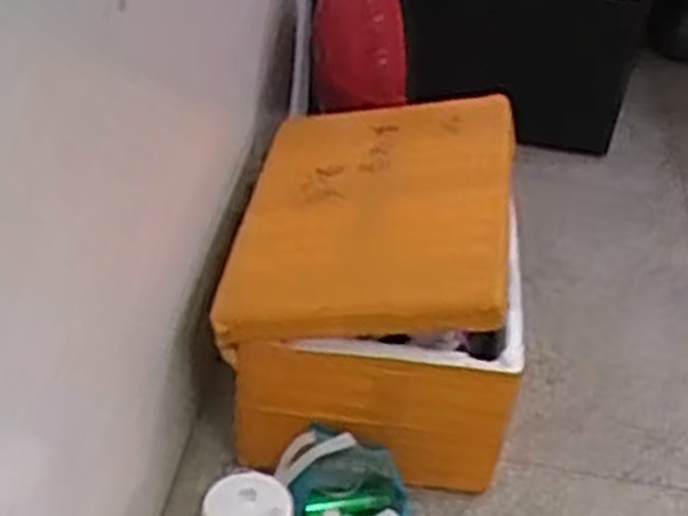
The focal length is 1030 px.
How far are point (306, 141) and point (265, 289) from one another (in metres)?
0.489

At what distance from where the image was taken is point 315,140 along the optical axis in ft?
6.436

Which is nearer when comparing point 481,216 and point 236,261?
point 236,261

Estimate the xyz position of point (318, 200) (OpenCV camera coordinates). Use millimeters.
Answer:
(-42, -97, 1753)

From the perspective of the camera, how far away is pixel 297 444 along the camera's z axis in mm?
1652

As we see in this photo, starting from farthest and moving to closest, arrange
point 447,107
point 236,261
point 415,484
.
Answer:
1. point 447,107
2. point 415,484
3. point 236,261

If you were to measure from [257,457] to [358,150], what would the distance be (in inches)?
22.39

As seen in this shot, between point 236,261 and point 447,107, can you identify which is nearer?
point 236,261

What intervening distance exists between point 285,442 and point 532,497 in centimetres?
44.4

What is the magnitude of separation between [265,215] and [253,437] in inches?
14.80

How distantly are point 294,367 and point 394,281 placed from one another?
0.216m

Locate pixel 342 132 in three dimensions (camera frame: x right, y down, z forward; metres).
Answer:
(-0.003, -0.236, 1.952)

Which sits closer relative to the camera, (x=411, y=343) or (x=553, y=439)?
(x=411, y=343)

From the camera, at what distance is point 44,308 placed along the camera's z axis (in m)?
1.551

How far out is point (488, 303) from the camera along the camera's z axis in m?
1.532

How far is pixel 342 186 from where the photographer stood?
69.70 inches

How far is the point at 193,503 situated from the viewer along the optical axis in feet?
5.341

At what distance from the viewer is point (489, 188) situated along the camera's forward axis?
1845mm

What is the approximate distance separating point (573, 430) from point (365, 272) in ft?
2.031

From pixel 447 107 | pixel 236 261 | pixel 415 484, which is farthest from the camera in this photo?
pixel 447 107

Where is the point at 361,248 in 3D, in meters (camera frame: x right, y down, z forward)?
(0.027, -0.015, 1.607)

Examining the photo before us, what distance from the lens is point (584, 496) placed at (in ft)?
5.842

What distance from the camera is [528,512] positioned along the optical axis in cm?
174.7
